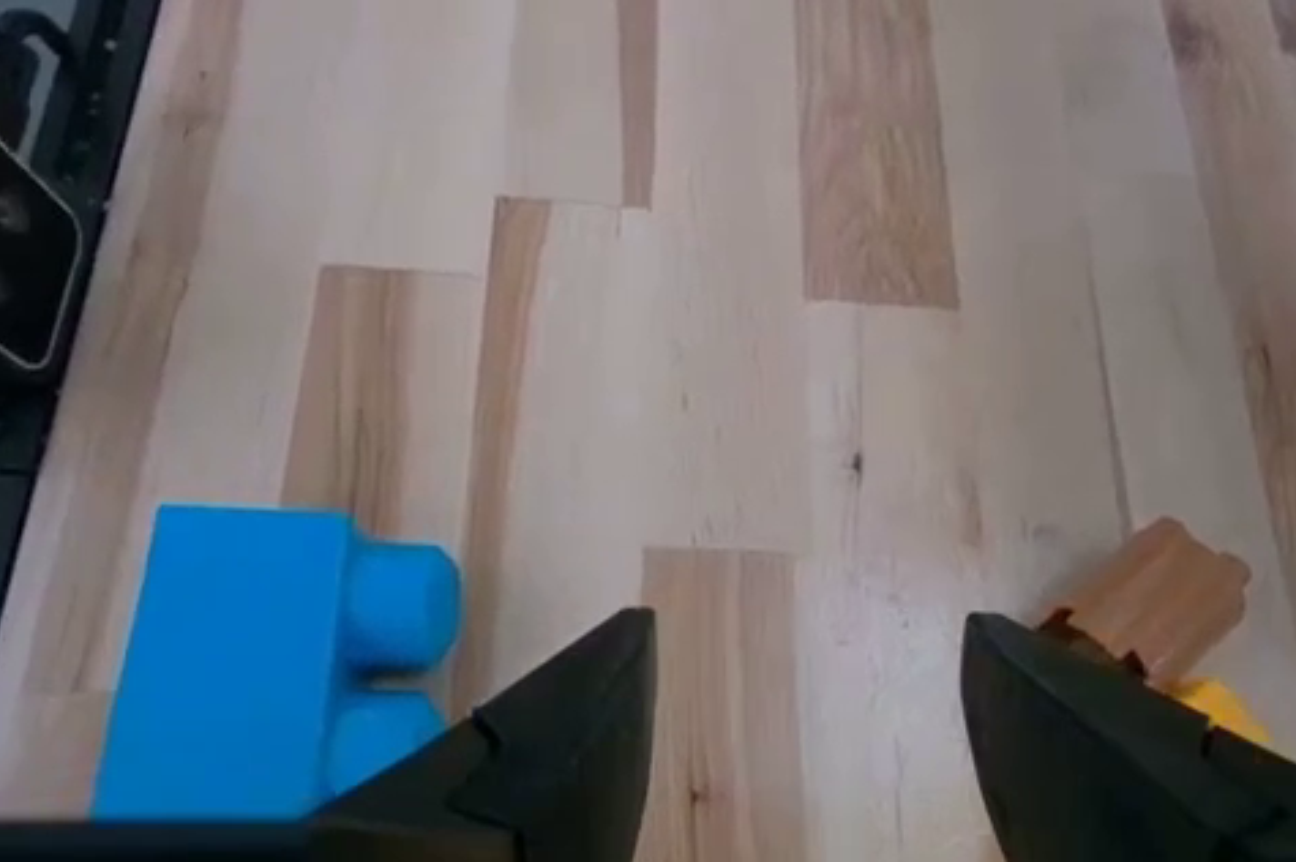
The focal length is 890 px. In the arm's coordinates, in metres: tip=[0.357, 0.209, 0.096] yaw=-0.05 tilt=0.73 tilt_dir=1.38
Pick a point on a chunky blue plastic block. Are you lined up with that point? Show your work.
Chunky blue plastic block: at (296, 604)
Where the gripper would land if it went straight down: (717, 732)
Offset right in the picture ≈ -0.088 m
Offset up in the picture ≈ 0.020 m
Picture right, in the arm's axes = (cos(yaw), sin(yaw)) = (cos(-0.05), sin(-0.05)) = (0.999, -0.050)
Picture up, in the arm's axes = (-sin(yaw), cos(yaw)) = (0.050, 0.999)
Move = offset right * picture right + offset up * picture up = -0.088 * (0.999, -0.050) + 0.020 * (0.050, 0.999) = (-0.087, 0.024) m
New position = tip + move = (0.357, 0.209) + (-0.087, 0.024) = (0.270, 0.233) m
Length of the move = sqrt((-0.087)^2 + 0.024^2) = 0.090 m
Lined up (within 0.02 m)? 0.090 >= 0.02, so no
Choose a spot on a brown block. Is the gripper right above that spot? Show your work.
Brown block: at (1155, 604)
Where the gripper would land if it went straight down: (717, 732)
Offset right in the picture ≈ 0.099 m
Offset up in the picture ≈ 0.027 m
Picture right, in the arm's axes = (cos(yaw), sin(yaw)) = (cos(-0.05), sin(-0.05)) = (0.999, -0.050)
Picture up, in the arm's axes = (-sin(yaw), cos(yaw)) = (0.050, 0.999)
Move = offset right * picture right + offset up * picture up = 0.099 * (0.999, -0.050) + 0.027 * (0.050, 0.999) = (0.100, 0.022) m
New position = tip + move = (0.357, 0.209) + (0.100, 0.022) = (0.457, 0.231) m
Length of the move = sqrt(0.100^2 + 0.022^2) = 0.102 m
Lined up (within 0.02 m)? 0.102 >= 0.02, so no
